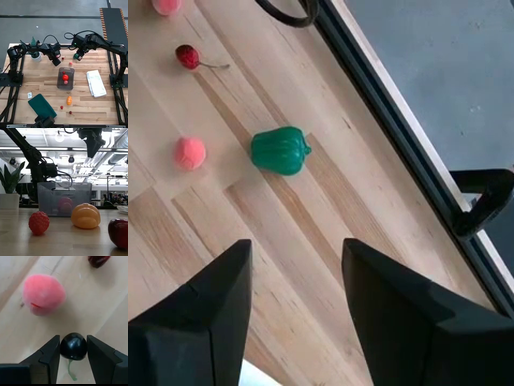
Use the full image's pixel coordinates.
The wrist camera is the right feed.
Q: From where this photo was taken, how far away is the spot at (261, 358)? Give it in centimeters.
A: 35.9 cm.
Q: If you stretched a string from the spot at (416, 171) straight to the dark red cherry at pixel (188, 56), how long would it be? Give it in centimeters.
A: 27.3 cm.
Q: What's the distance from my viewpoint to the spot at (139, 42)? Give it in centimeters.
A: 31.6 cm.
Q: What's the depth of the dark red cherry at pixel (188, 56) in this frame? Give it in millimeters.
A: 317 mm.
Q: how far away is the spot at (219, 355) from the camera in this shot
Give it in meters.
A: 0.062 m.
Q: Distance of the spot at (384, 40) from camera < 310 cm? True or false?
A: True.
